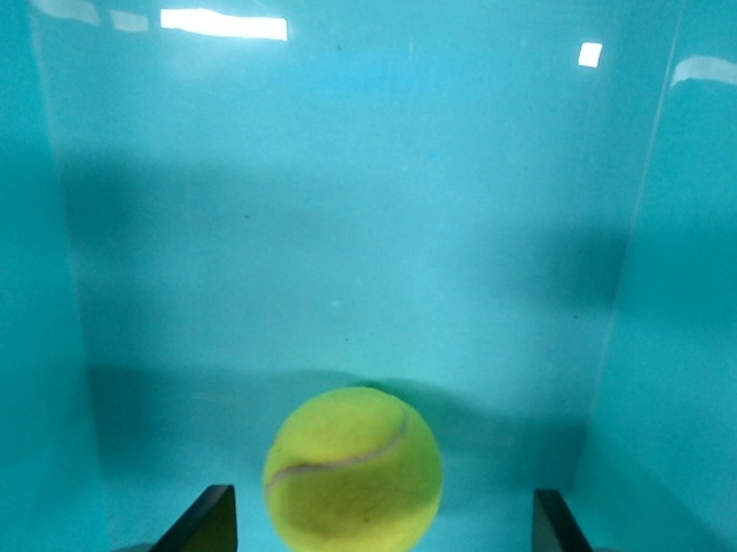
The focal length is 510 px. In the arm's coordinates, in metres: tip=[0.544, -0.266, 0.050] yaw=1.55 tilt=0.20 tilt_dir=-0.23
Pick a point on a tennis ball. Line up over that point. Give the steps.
Tennis ball: at (354, 465)
Spot straight below the gripper: (389, 496)
Error right in the image ≈ -0.012 m
Error up in the image ≈ 0.010 m
Image right, in the arm's axes = (cos(yaw), sin(yaw)) = (cos(1.55), sin(1.55)) = (0.021, 1.000)
Image up, in the arm's axes = (-sin(yaw), cos(yaw)) = (-1.000, 0.021)
Move = error right · image right + error up · image up = -0.012 · (0.021, 1.000) + 0.010 · (-1.000, 0.021) = (-0.010, -0.012) m
Goal = tip + move = (0.544, -0.266) + (-0.010, -0.012) = (0.534, -0.278) m
Length of the move = √((-0.010)² + (-0.012)²) = 0.016 m
Lined up before moving (within 0.02 m)? 0.016 < 0.02, so yes
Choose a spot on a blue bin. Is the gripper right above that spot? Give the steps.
Blue bin: at (545, 221)
Spot straight below the gripper: (389, 496)
Error right in the image ≈ 0.055 m
Error up in the image ≈ 0.082 m
Image right, in the arm's axes = (cos(yaw), sin(yaw)) = (cos(1.55), sin(1.55)) = (0.021, 1.000)
Image up, in the arm's axes = (-sin(yaw), cos(yaw)) = (-1.000, 0.021)
Move = error right · image right + error up · image up = 0.055 · (0.021, 1.000) + 0.082 · (-1.000, 0.021) = (-0.081, 0.057) m
Goal = tip + move = (0.544, -0.266) + (-0.081, 0.057) = (0.463, -0.209) m
Length of the move = √((-0.081)² + 0.057²) = 0.099 m
Lined up (within 0.02 m)? 0.099 ≥ 0.02, so no
